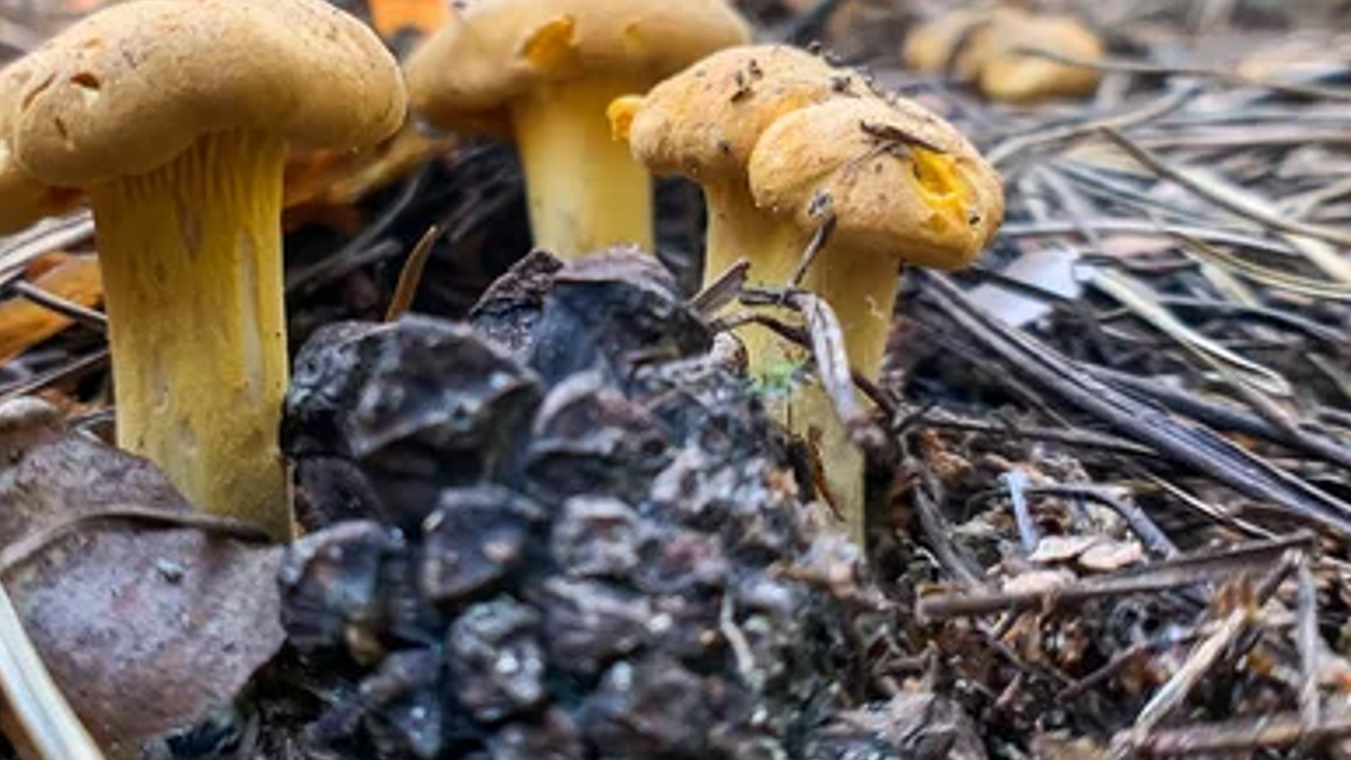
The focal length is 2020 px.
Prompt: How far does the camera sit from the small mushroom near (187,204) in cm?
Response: 18.3

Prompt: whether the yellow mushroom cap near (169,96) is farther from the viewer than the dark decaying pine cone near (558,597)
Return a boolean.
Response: True

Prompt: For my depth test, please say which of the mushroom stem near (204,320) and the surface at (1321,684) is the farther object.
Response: mushroom stem near (204,320)

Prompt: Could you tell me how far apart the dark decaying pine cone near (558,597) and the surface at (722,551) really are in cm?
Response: 1.2

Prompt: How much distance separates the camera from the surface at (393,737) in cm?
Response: 14.3

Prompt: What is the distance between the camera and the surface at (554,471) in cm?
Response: 14.5

